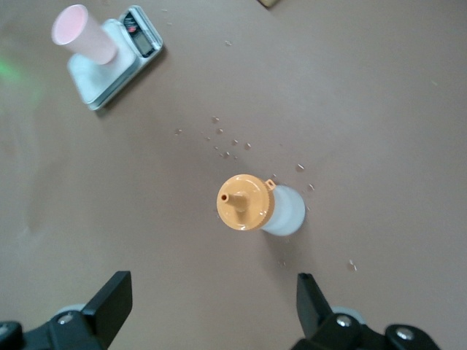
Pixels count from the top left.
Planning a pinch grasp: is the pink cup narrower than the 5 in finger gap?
Yes.
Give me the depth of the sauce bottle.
About 12.3 in.
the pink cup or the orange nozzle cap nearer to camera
The orange nozzle cap.
